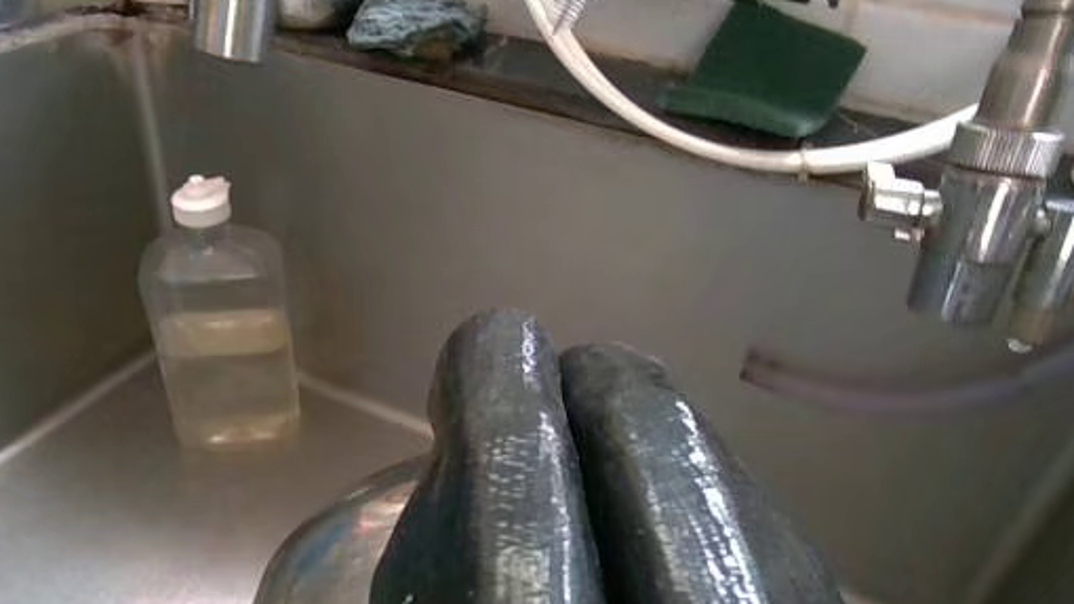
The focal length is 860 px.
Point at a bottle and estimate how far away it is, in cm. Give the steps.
Pixel: (209, 278)
Endpoints: (150, 319), (282, 303)
Apparent span = sqrt((282 - 150)^2 + (319 - 303)^2) = 133 px
Physical span ≈ 7.7 cm
Distance from the camera = focal length * physical span / apparent span = 860 * 7.7 / 133 = 49.8 cm
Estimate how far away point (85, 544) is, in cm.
45.6
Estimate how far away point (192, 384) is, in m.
0.49
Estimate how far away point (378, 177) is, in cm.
44.9
